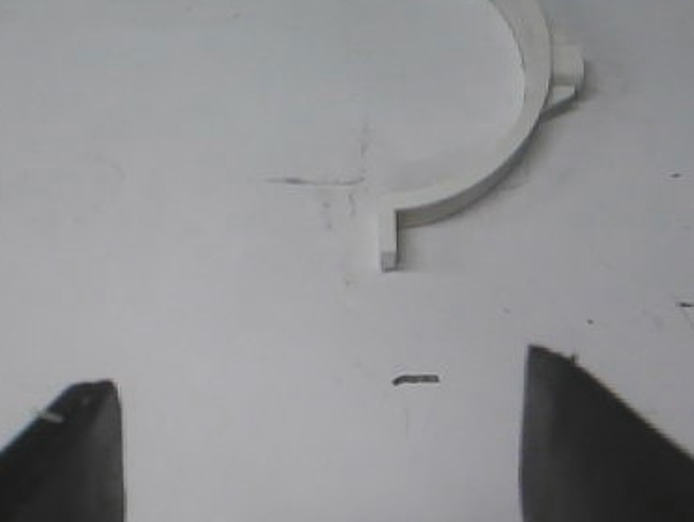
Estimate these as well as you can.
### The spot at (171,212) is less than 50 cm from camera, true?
yes

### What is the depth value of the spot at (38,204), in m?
approximately 0.329 m

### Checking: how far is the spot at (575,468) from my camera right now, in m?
approximately 0.101 m

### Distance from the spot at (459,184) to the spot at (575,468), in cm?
approximately 21.7 cm

